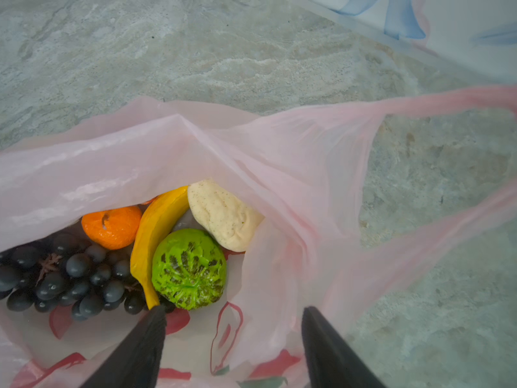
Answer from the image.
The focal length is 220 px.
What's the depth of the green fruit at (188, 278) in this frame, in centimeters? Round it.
~18 centimeters
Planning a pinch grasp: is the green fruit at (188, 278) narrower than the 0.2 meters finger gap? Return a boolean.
True
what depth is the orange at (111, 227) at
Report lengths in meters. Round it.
~0.21 meters
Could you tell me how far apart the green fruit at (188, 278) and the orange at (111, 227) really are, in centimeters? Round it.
~9 centimeters
